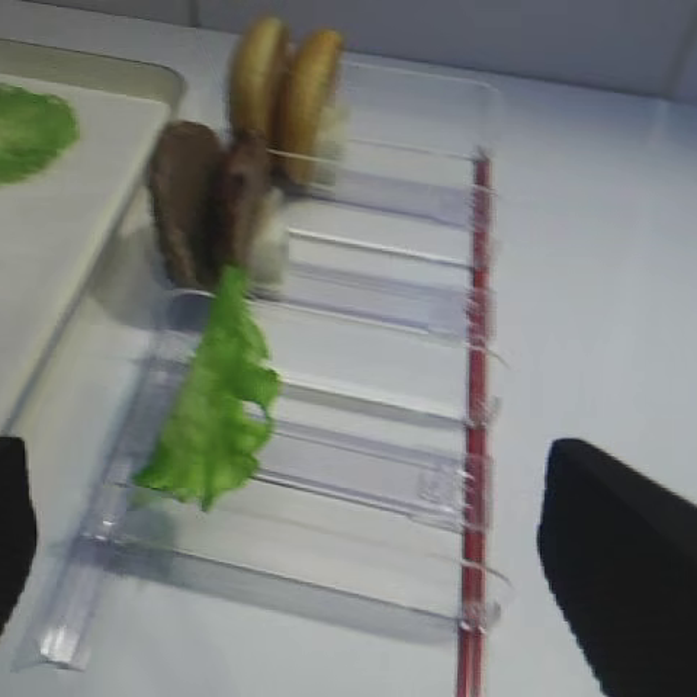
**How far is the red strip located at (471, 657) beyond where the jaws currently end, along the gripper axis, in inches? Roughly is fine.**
5 inches

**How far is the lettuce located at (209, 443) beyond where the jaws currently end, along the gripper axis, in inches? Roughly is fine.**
6 inches

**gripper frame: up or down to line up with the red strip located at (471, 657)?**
Down

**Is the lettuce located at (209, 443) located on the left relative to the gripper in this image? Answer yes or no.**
Yes

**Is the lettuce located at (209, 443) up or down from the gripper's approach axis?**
Down

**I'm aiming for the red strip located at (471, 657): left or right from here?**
Right

